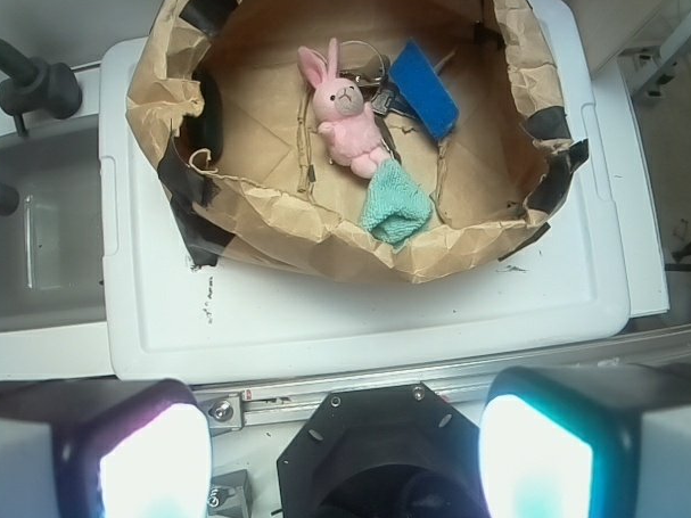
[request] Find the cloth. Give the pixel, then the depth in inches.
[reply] (395, 207), 10.3 in
